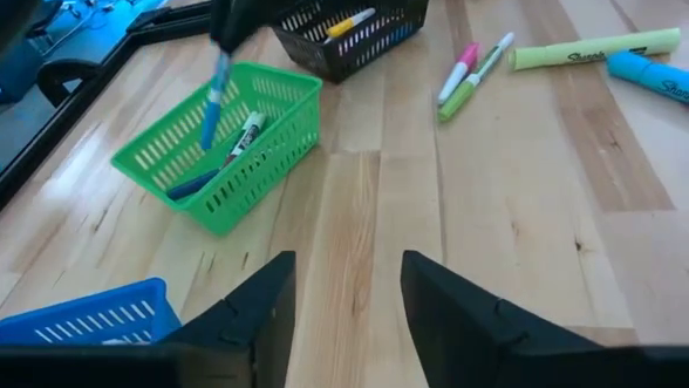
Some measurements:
Measure how far the green marker @ <466, 89> is from the gripper's fingertips. Answer in a sentence.
I'd put it at 26.9cm.

Measure how far the blue marker @ <661, 77> is from the gripper's fingertips. Answer in a sentence.
I'd put it at 30.8cm.

Measure how far the pink marker @ <466, 63> is from the gripper's fingertips. Answer in a sentence.
I'd put it at 30.3cm.

